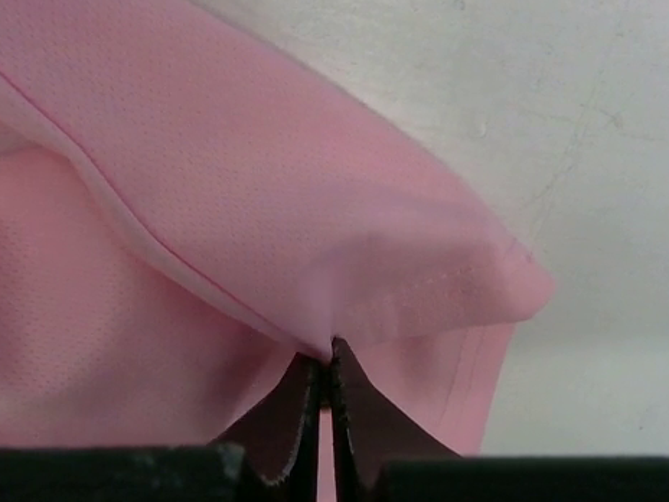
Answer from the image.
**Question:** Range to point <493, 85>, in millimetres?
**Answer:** 141 millimetres

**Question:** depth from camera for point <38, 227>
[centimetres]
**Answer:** 11.5 centimetres

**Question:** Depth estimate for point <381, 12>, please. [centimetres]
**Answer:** 12.6 centimetres

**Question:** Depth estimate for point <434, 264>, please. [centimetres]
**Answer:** 14.5 centimetres

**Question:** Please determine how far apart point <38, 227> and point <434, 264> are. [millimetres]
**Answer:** 91 millimetres

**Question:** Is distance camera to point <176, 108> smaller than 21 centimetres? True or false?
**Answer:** true

